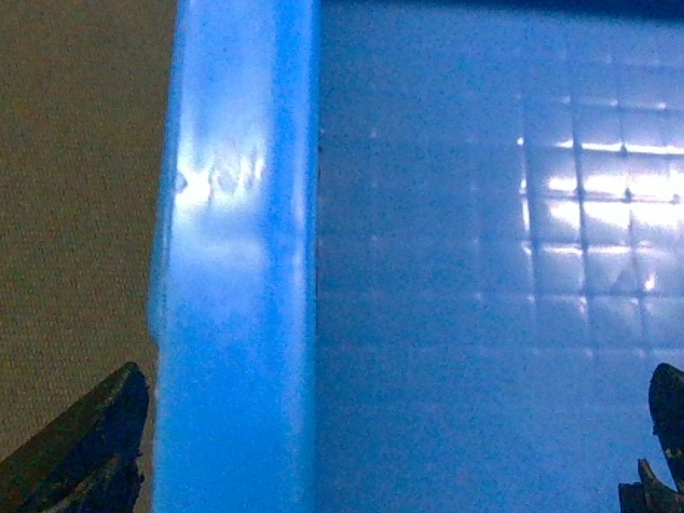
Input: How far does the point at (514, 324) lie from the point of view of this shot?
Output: roughly 8.8 in
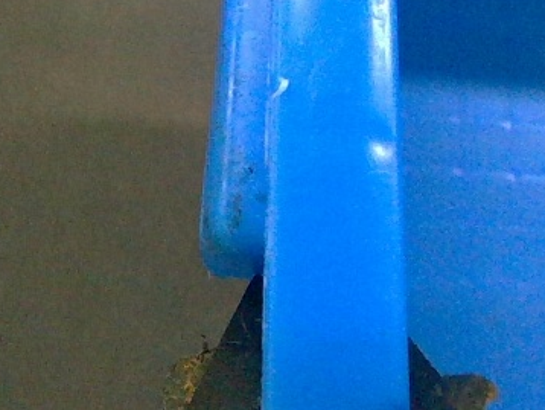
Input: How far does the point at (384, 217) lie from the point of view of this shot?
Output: roughly 2.7 in
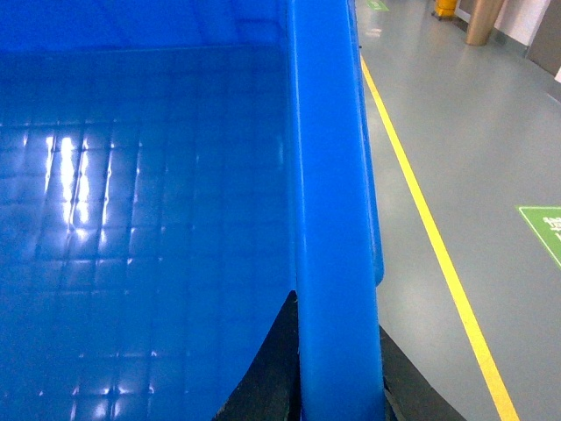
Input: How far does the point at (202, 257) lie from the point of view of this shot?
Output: roughly 9.2 in
